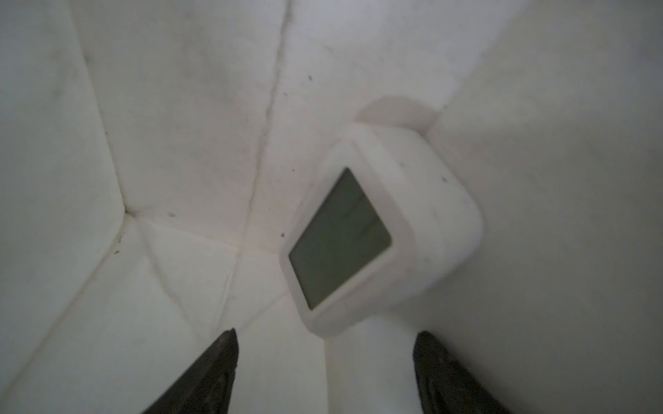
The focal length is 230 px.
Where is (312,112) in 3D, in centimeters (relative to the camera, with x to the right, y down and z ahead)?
(-0.4, -3.5, 9.2)

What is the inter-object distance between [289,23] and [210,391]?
11.0 centimetres

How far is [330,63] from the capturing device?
0.253 feet

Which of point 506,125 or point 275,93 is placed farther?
point 275,93

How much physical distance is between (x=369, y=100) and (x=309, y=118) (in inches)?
0.97

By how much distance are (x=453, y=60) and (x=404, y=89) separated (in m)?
0.015

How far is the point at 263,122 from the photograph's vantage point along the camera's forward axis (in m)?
0.098

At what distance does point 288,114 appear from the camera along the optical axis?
94mm

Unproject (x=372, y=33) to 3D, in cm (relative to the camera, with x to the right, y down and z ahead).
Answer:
(1.5, -4.8, 6.9)

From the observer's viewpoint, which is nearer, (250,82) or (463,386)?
(463,386)

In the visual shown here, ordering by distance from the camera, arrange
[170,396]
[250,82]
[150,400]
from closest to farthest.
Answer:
[170,396]
[250,82]
[150,400]

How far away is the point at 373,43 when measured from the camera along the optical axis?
71 millimetres

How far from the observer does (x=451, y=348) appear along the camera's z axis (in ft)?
0.273

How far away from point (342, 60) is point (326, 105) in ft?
0.053

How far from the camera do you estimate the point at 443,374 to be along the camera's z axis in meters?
0.073

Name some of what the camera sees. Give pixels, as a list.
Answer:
- white alarm clock (379,232)

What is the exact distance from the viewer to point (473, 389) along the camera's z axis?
0.064 metres

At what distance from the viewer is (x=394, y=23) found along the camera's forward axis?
2.63 inches
